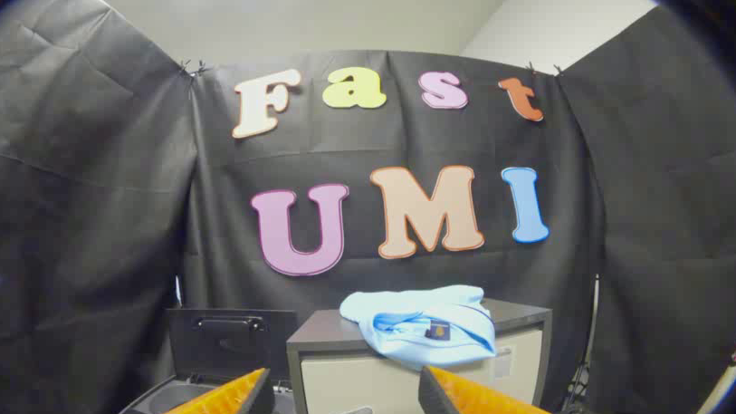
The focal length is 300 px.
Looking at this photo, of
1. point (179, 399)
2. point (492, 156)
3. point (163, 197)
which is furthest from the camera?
point (492, 156)

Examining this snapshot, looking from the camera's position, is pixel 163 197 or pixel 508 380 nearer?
pixel 508 380

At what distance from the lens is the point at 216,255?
0.780m

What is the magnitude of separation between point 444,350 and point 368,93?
946 mm

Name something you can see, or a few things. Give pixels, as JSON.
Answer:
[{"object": "dark top-loading washing machine", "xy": [190, 395]}, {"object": "light blue garment", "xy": [423, 324]}]

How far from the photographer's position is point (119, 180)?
569 mm

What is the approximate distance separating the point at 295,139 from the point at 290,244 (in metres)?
0.381

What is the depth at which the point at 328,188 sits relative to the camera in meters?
0.864

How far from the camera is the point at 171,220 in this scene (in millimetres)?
736

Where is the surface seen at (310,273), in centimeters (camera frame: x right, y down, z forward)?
(-16.0, 21.1, 80.3)

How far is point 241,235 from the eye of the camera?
0.810 m

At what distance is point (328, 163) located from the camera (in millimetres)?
886

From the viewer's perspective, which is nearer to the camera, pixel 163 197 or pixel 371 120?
pixel 163 197

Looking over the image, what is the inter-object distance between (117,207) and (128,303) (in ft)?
0.936

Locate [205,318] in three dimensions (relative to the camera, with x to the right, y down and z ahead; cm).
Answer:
(-36.5, 27.6, 55.0)

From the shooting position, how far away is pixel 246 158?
880mm

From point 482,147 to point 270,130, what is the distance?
0.701 metres

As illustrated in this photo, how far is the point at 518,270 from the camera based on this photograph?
2.701 ft
